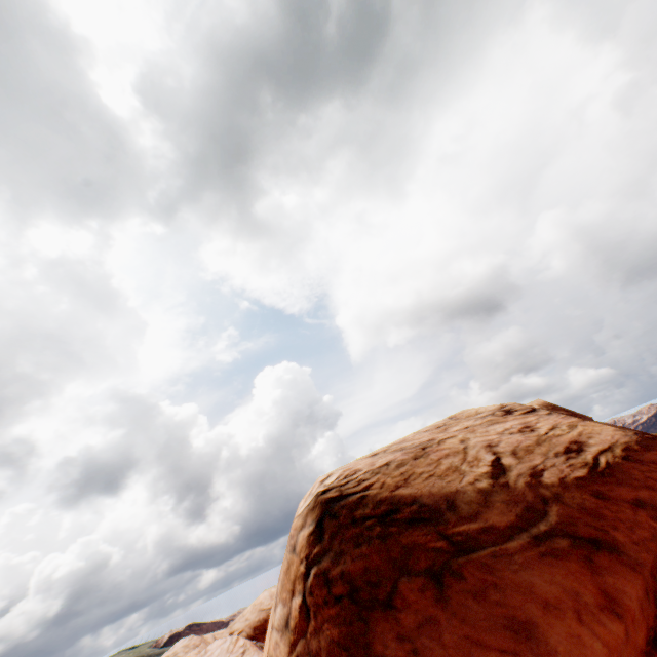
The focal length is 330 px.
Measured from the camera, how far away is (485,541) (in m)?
5.54

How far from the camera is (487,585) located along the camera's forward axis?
498 centimetres

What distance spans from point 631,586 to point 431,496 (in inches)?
117

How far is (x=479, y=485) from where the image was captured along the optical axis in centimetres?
653

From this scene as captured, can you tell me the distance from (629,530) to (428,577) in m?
3.37

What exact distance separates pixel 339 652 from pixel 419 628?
1407 mm

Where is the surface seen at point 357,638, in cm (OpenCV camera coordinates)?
(47, 495, 526)

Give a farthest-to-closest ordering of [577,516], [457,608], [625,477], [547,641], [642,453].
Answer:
[642,453], [625,477], [577,516], [457,608], [547,641]

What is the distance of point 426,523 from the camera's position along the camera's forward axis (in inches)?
237

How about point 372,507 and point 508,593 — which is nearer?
point 508,593

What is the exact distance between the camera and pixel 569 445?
7340mm

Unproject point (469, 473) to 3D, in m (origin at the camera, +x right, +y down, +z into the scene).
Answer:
(3.02, 3.11, 7.03)

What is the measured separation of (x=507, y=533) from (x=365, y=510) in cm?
248

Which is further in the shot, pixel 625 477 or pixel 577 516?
pixel 625 477

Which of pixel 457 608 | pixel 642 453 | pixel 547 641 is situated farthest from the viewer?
pixel 642 453

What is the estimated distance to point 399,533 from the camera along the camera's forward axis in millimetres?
5938

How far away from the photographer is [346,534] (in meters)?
6.24

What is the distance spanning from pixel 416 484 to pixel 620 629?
3.35 metres

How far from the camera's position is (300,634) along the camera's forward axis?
19.2 ft

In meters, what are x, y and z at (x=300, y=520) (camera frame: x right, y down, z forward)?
(-0.60, 4.08, 6.97)

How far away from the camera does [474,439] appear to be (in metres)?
8.67

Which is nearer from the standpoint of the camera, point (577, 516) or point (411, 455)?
point (577, 516)

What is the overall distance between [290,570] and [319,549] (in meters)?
1.01
